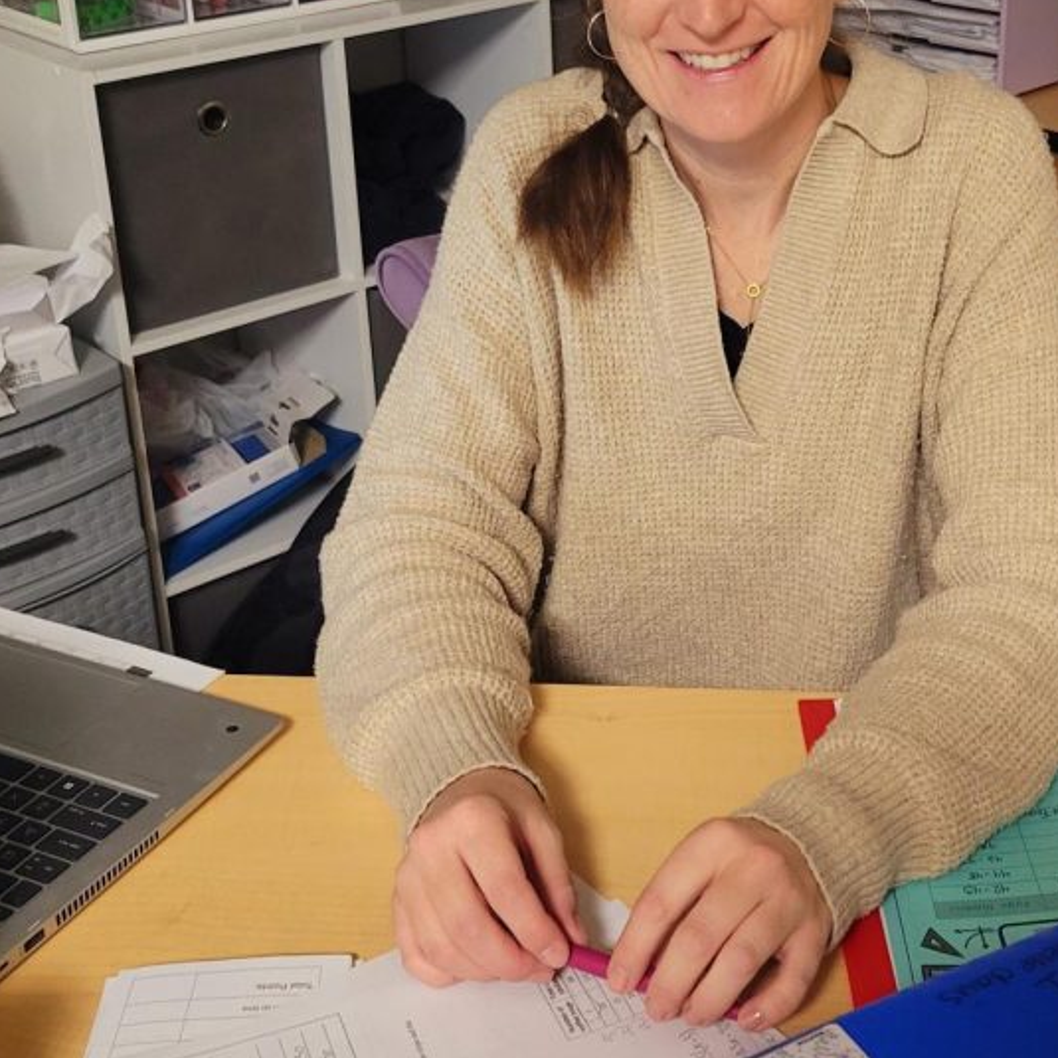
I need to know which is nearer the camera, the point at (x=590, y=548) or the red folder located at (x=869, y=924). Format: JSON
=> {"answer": "red folder located at (x=869, y=924)"}
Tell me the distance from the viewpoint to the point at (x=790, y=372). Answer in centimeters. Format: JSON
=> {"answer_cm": 143.3}
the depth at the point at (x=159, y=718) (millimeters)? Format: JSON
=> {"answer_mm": 1278}
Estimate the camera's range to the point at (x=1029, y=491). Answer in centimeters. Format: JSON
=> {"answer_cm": 134.4}
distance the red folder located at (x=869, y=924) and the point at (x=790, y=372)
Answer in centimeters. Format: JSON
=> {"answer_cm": 39.1}
